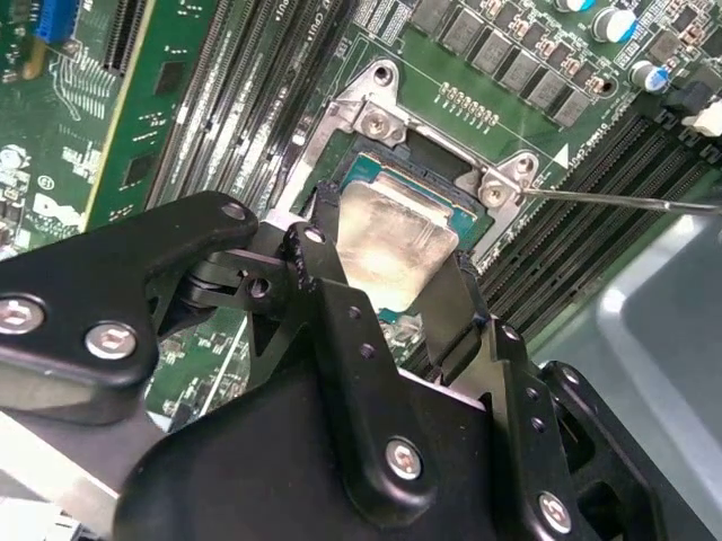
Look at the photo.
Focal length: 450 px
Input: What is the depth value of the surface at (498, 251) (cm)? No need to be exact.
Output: 17
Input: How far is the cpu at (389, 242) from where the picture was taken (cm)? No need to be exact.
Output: 15
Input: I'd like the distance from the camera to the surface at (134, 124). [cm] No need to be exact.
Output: 12
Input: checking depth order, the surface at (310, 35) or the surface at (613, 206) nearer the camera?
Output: surface at (310, 35)
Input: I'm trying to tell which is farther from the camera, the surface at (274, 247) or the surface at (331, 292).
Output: surface at (274, 247)
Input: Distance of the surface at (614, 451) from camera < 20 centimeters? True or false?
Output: true
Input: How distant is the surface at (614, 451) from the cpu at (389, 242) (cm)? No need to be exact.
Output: 8
